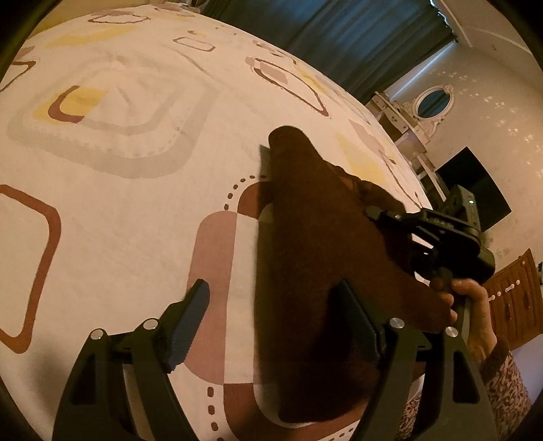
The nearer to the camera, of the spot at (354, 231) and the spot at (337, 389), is the spot at (337, 389).
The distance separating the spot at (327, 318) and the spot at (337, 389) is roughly 4.5 cm.
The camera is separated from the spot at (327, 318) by 11.0 cm.
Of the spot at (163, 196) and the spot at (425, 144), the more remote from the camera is the spot at (425, 144).
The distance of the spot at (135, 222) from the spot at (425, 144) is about 274.2 cm.
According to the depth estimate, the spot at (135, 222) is 10.7 cm from the camera.
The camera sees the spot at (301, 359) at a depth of 9.9 cm.
